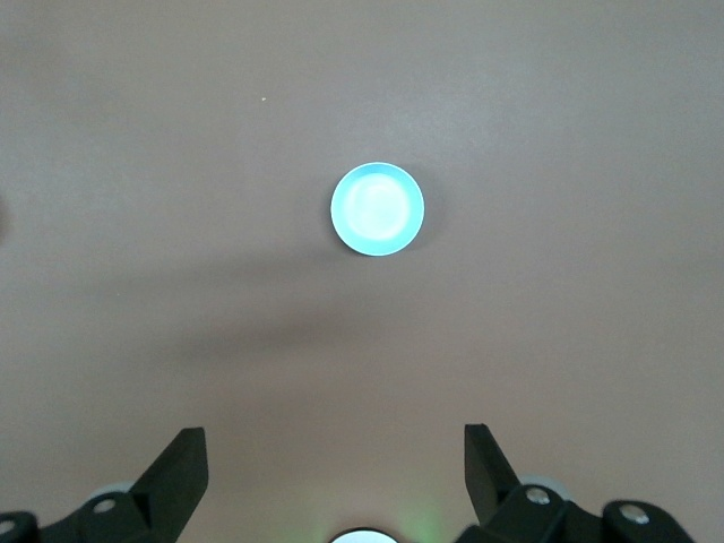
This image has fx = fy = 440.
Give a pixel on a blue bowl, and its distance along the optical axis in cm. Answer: [376, 209], 60.1 centimeters
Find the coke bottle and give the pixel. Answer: No coke bottle in view, so I can't say.
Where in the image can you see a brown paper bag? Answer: I can't find the brown paper bag in this picture.
